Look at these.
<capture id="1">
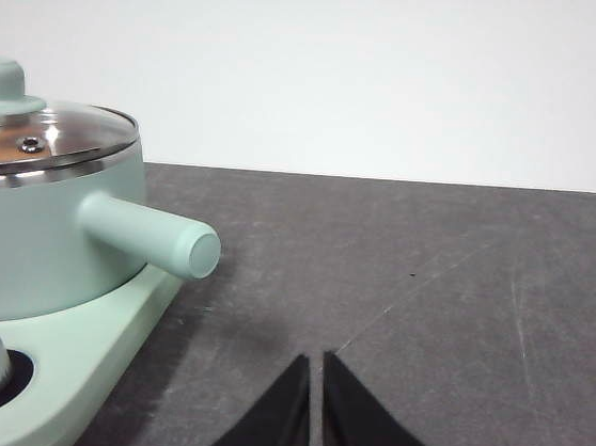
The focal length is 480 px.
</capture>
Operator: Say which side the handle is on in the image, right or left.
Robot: Left
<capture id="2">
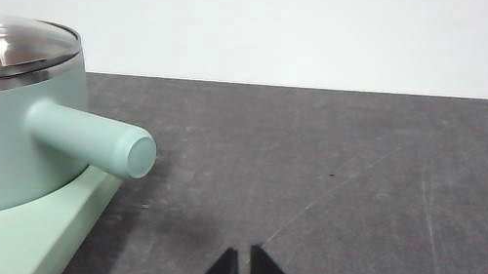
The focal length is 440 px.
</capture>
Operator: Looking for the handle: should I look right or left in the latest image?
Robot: Left
